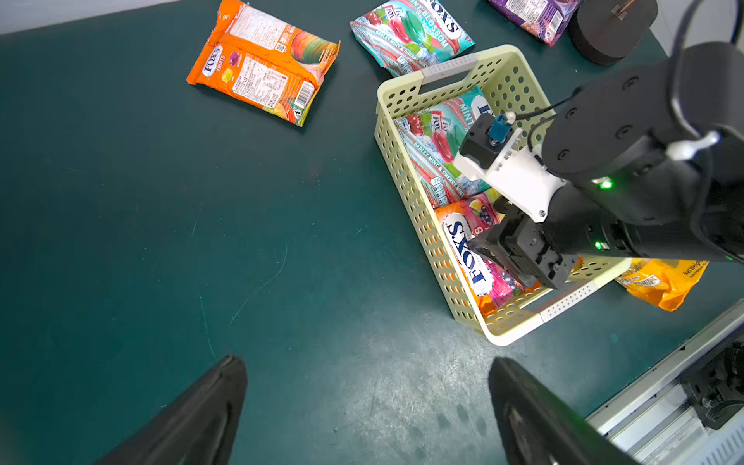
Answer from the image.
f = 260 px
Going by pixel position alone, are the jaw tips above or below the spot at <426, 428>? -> above
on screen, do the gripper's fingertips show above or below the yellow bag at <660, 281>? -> below
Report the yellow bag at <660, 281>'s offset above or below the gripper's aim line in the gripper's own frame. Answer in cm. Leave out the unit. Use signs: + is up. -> -12.2
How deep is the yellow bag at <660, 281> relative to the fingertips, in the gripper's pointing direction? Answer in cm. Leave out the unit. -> 20.2
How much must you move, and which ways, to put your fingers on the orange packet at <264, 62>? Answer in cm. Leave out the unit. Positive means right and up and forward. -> -13.7, 11.3, 33.8
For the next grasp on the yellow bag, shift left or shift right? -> right
